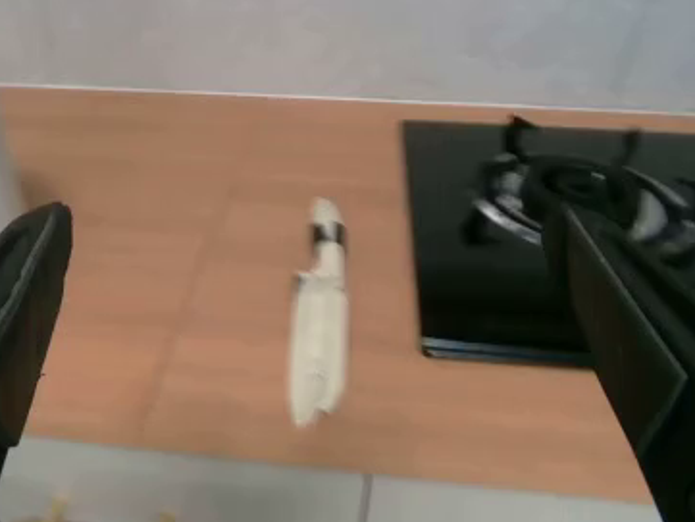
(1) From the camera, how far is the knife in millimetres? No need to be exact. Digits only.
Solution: 467
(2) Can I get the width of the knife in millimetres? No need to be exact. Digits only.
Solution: 43
